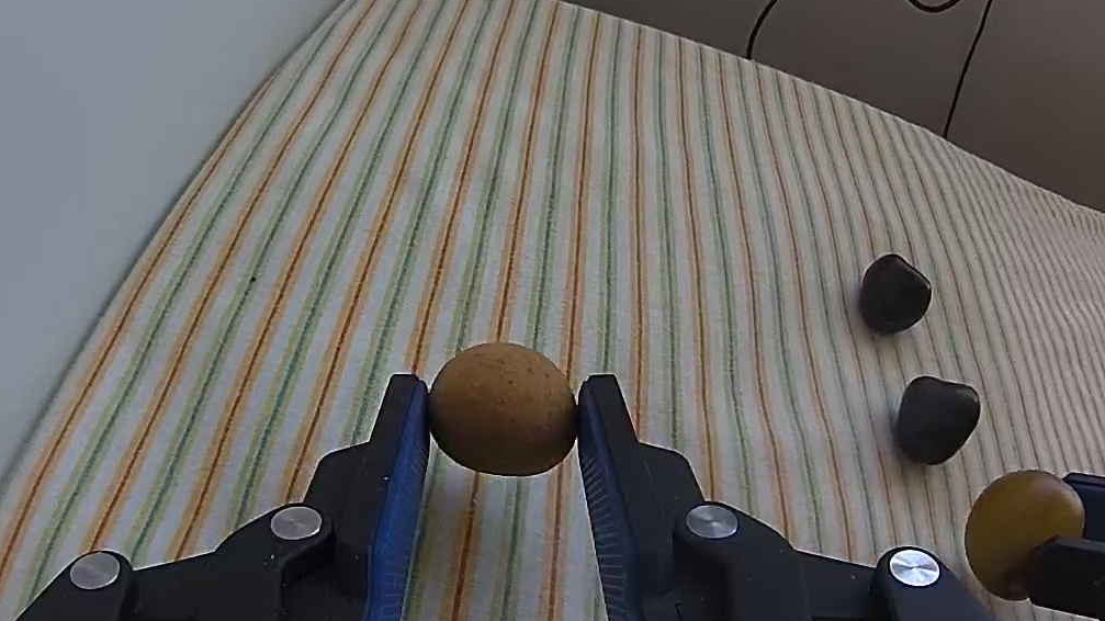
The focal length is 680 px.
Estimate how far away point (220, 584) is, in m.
0.066
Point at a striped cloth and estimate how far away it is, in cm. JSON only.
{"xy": [517, 150], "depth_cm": 20.9}
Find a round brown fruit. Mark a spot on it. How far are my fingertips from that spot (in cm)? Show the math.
Where the fingertips would meet: at (502, 397), depth: about 13.1 cm
Round brown fruit: at (505, 424), depth: about 11.4 cm
Ahead = object depth - fingertip depth = 11.4 - 13.1 = -1.7 cm
Right of the fingertips: about 0.1 cm
Down from the fingertips: about 0.1 cm
Total distance = sqrt(ahead^2 + right^2 + down^2) = sqrt((-1.7)^2 + 0.1^2 + 0.1^2) = 1.7 cm
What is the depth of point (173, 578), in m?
0.071
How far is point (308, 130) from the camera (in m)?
0.197
